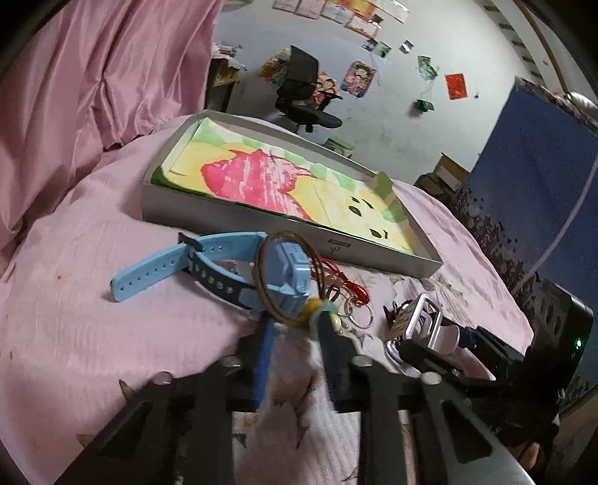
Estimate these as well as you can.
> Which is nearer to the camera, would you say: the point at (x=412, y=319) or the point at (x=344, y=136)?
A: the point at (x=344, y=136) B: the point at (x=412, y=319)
B
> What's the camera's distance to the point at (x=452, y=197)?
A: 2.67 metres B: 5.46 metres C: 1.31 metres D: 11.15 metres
C
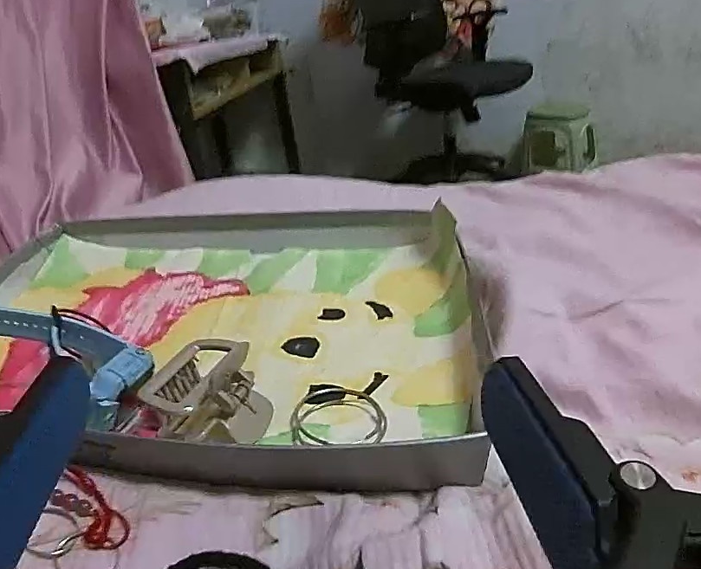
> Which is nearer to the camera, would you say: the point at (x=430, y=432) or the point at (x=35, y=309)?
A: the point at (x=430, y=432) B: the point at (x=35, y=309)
A
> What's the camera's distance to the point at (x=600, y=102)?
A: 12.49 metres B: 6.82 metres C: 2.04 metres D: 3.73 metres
C
